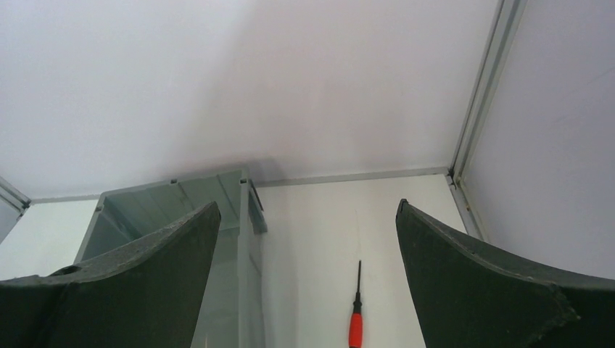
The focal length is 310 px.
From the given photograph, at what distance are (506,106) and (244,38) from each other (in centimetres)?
48.7

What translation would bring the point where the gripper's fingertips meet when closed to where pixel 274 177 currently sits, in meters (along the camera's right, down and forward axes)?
(-0.090, -0.007, 0.653)

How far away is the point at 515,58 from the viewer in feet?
1.71

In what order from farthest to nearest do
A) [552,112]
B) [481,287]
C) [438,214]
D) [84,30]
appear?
1. [438,214]
2. [84,30]
3. [552,112]
4. [481,287]

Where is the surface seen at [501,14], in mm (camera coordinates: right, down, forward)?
(323, -270, 522)

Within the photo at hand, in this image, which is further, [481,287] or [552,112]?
[552,112]

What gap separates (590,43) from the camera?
376mm

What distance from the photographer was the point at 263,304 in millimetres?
583

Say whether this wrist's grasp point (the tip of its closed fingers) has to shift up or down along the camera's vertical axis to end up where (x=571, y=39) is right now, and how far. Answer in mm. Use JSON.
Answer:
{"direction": "up", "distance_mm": 192}

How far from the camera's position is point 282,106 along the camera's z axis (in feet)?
2.15

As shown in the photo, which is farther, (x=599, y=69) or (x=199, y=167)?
(x=199, y=167)

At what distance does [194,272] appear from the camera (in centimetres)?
11.7

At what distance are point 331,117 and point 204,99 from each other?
265 mm

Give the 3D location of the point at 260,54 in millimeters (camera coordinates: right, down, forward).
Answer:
(-91, -220, 575)

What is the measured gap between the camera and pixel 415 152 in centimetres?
74.7

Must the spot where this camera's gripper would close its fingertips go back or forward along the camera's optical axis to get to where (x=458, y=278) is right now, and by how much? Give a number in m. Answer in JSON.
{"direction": "back", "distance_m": 0.063}

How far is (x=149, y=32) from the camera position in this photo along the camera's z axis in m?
0.55

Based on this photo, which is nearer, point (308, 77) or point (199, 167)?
point (308, 77)

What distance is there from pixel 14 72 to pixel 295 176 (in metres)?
0.60

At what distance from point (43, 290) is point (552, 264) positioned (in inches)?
23.86

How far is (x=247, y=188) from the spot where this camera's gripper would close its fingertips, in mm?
436

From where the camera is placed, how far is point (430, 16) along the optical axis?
531 millimetres

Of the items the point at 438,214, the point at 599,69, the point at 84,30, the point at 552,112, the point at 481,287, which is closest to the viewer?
the point at 481,287

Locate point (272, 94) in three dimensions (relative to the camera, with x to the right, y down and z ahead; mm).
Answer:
(-77, -161, 634)

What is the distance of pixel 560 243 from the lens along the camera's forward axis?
1.483 feet

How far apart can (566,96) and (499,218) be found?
0.28 metres

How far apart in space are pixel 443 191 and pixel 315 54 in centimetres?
42.1
